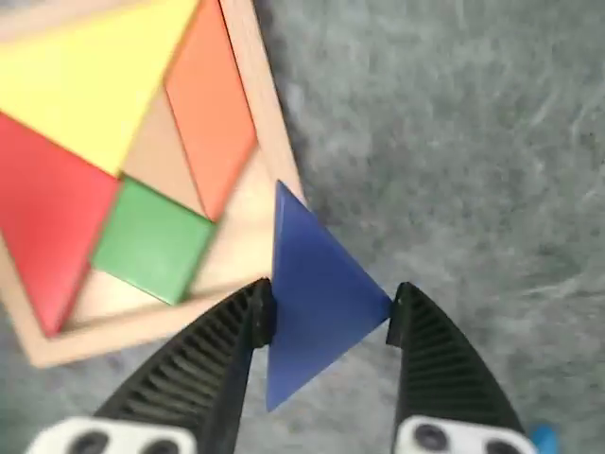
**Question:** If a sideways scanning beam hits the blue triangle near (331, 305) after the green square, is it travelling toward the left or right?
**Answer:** Right.

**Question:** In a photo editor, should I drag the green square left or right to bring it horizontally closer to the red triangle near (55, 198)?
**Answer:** Left.

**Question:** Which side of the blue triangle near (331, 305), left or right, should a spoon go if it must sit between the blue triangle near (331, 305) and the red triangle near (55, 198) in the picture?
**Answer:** Left.

